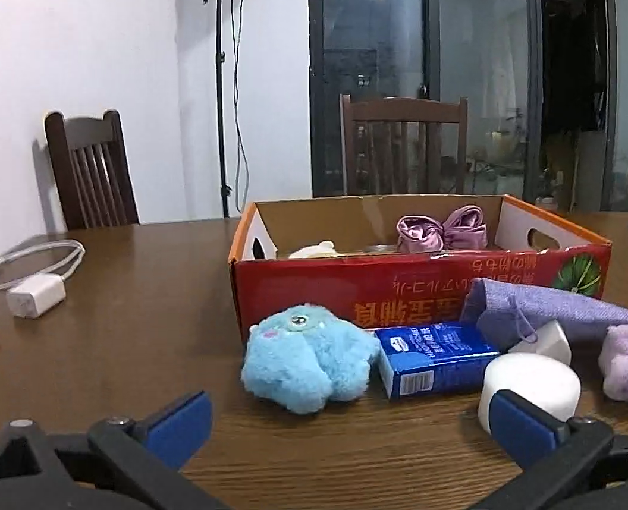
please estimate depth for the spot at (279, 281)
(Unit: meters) 0.316 meters
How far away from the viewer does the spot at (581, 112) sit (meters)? 2.756 meters
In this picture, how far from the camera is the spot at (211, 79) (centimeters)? 185.0 centimeters
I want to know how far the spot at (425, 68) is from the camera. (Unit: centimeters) 198.4 centimeters
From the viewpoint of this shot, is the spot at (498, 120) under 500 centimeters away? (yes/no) yes
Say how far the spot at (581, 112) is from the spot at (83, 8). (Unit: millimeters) 3185 millimeters
